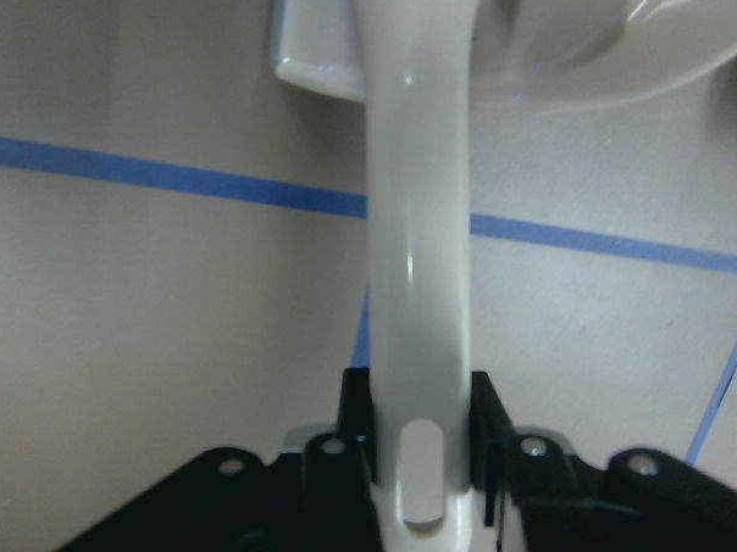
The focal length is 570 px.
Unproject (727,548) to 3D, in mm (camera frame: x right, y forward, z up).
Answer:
(55, 86, -42)

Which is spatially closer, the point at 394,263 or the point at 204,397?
the point at 394,263

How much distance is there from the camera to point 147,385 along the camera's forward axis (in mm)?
240

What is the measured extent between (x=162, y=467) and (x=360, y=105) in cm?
17.9

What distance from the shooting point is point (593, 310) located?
0.29m

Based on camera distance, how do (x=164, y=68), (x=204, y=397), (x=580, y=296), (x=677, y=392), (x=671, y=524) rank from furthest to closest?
(x=677, y=392) → (x=580, y=296) → (x=204, y=397) → (x=164, y=68) → (x=671, y=524)

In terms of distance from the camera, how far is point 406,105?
12.3 cm

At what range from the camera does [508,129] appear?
24.8 cm

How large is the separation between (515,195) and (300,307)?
11.0 cm

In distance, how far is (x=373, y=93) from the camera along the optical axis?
0.13m

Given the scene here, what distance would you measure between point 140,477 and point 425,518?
17.0 centimetres

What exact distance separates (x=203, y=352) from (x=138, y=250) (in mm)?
51

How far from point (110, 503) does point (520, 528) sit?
0.22 meters

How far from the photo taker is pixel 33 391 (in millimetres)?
228

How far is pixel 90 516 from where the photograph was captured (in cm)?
25.3

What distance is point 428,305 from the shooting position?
0.13 metres

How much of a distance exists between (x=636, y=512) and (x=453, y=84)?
0.09 m

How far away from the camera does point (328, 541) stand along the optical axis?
8.1 cm

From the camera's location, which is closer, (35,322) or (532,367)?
(35,322)

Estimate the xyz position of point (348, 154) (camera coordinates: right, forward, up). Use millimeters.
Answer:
(-8, 233, 50)

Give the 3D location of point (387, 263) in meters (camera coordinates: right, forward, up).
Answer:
(0.004, 0.127, 0.003)

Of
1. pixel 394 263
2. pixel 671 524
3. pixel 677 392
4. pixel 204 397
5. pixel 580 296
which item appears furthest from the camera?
pixel 677 392

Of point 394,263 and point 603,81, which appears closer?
point 394,263
